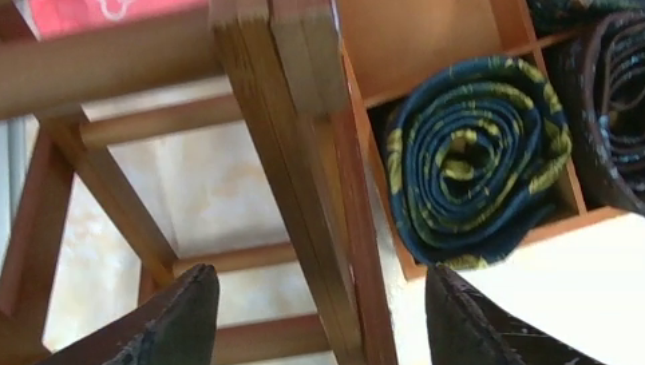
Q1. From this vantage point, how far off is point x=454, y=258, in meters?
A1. 0.258 meters

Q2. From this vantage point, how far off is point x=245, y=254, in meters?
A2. 0.319 meters

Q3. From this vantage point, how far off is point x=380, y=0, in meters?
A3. 0.309 meters

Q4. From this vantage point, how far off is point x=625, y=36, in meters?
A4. 0.244 meters

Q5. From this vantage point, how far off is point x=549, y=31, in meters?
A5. 0.267 meters

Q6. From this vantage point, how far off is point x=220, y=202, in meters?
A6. 0.329 meters

